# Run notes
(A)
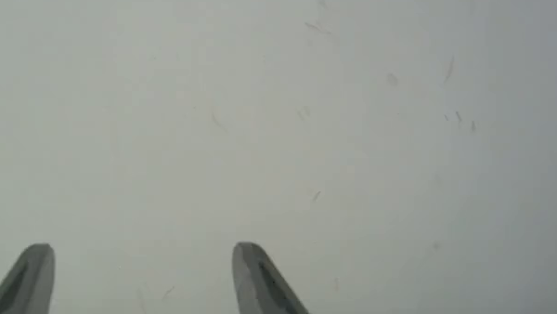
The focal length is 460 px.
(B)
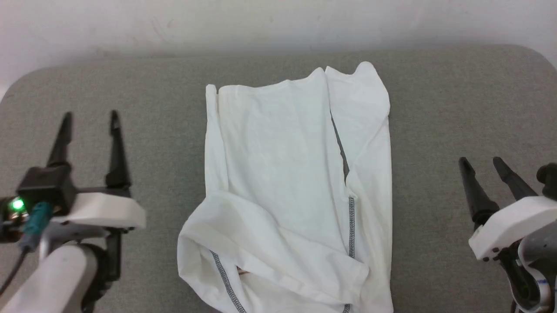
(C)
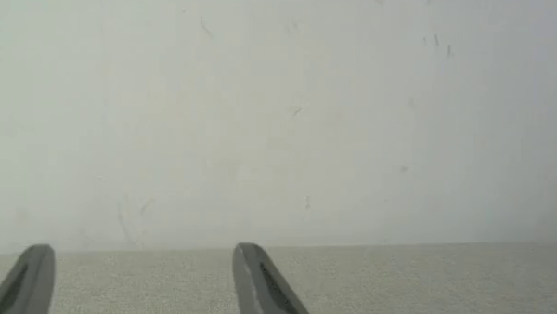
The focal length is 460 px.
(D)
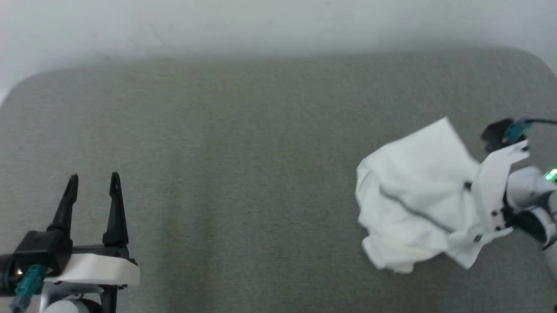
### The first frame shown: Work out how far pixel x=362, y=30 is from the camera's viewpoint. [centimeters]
54.9

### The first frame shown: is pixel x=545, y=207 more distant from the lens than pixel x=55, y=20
Yep

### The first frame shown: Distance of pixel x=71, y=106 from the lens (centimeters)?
50.0

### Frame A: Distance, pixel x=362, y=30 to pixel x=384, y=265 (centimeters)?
28.6

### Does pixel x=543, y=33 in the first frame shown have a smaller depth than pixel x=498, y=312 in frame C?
Nope

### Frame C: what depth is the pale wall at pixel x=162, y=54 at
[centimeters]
53.2

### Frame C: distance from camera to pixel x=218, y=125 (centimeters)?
57.3

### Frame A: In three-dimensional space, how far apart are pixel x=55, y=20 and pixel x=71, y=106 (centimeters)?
9.7

